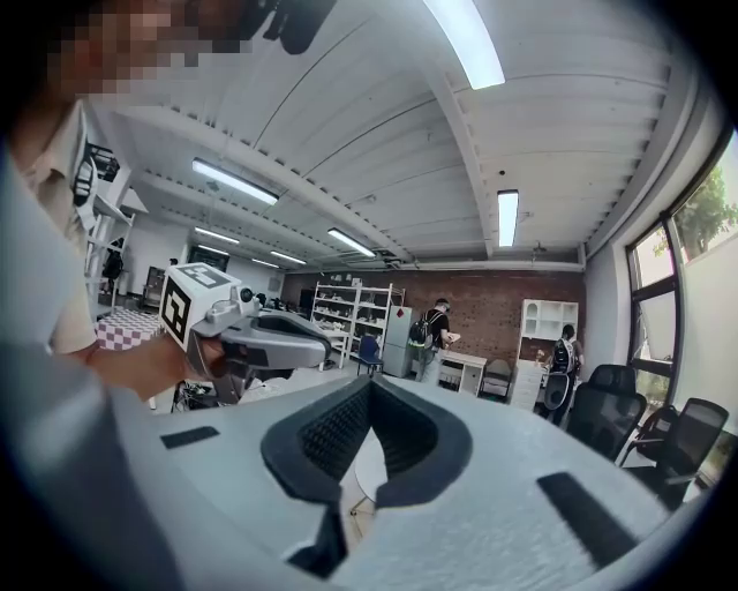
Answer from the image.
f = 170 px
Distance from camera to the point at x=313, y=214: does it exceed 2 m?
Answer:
Yes.
